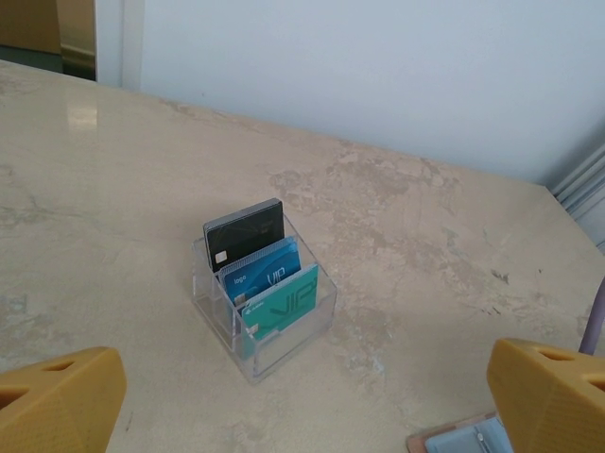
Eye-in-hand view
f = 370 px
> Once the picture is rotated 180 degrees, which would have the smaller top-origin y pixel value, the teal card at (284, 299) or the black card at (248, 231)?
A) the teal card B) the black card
A
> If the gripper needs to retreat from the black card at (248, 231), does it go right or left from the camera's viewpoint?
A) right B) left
A
